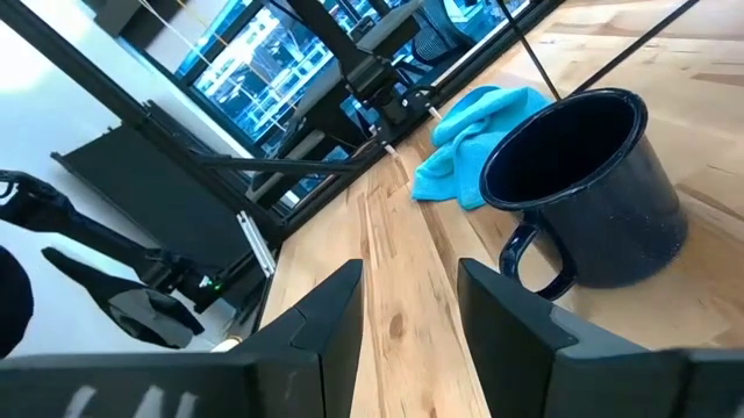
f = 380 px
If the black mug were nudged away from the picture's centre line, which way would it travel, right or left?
right
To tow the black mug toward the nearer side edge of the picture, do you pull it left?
no
